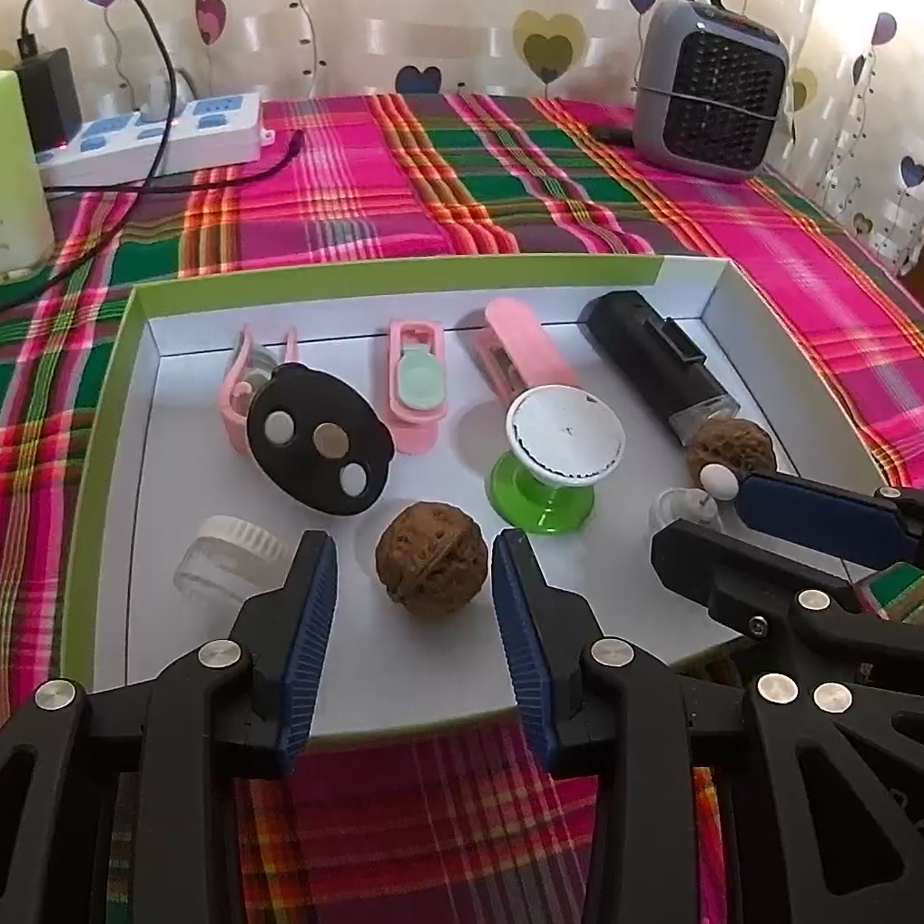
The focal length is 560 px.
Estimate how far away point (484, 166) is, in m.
0.33
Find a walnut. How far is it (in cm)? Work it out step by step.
Position in the image: (432, 556)
Edge pixels: (392, 600), (473, 519)
Span in pixels = √((473 - 392)² + (600 - 519)²) = 115 px
Real span ≈ 2.9 cm
Depth = focal length · real span / span in pixels = 560 · 2.9 / 115 = 14.1 cm
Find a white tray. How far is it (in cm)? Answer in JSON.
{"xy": [123, 514], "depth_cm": 14.5}
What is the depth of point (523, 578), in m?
0.10
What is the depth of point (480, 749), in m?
0.12
